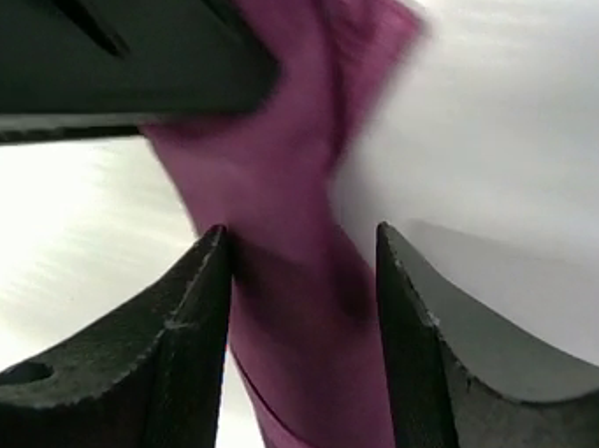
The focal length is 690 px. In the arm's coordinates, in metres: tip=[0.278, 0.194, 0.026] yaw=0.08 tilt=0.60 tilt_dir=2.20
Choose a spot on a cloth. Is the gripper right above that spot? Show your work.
Cloth: at (252, 174)
Where the gripper would land: (308, 234)
Gap right in the picture ≈ -0.013 m
Gap up in the picture ≈ 0.014 m
Picture right, in the arm's axes = (cos(yaw), sin(yaw)) = (cos(0.08), sin(0.08)) = (0.997, 0.080)
Picture up, in the arm's axes = (-sin(yaw), cos(yaw)) = (-0.080, 0.997)
Move = gap right × picture right + gap up × picture up = -0.013 × (0.997, 0.080) + 0.014 × (-0.080, 0.997) = (-0.014, 0.013) m
Goal = tip + move = (0.278, 0.194) + (-0.014, 0.013) = (0.264, 0.207) m
Distance to move = √((-0.014)² + 0.013²) = 0.019 m
Lined up (within 0.02 m)? 0.019 < 0.02, so yes
